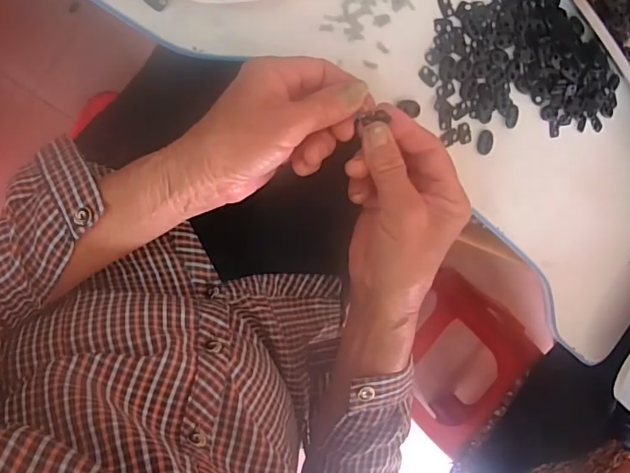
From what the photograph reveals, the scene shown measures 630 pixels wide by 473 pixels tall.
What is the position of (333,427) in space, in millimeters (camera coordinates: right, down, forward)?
(19, 152, 400)

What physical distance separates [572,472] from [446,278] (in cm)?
58.0

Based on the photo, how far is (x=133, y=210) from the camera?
1.028 feet

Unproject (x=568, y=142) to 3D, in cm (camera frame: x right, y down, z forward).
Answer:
(26.9, -9.0, 49.6)

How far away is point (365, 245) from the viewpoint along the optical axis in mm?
345

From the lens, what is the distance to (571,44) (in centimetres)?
44.7

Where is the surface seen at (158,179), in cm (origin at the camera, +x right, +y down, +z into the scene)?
(-9.5, -3.5, 30.7)

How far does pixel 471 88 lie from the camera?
1.436ft

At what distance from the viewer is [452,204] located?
0.337 metres

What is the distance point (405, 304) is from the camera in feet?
1.119

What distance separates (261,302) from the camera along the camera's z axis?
0.436 metres

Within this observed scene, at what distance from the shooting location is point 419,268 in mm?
330

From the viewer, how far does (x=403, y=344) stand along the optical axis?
0.365m
